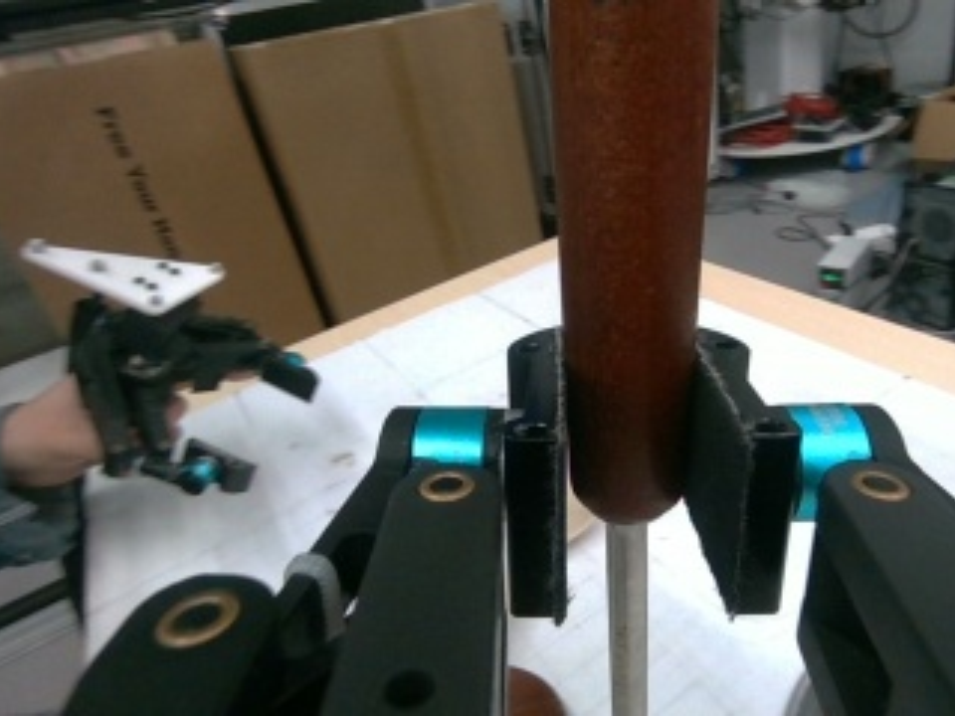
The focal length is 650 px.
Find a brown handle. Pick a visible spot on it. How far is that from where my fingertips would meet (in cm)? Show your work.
Where the fingertips would meet: pixel (607, 394), depth ≈ 11.2 cm
Brown handle: pixel (631, 46), depth ≈ 7.0 cm
Forward = object depth − fingertip depth = 7.0 − 11.2 = -4.2 cm
Right of the fingertips ≈ -0.1 cm
Down from the fingertips ≈ -4.0 cm
Distance = √(forward² + right² + down²) = √((-4.2)² + (-0.1)² + (-4.0)²) = 5.8 cm
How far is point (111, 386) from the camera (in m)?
0.372
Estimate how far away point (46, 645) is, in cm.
125.4
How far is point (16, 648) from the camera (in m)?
1.257
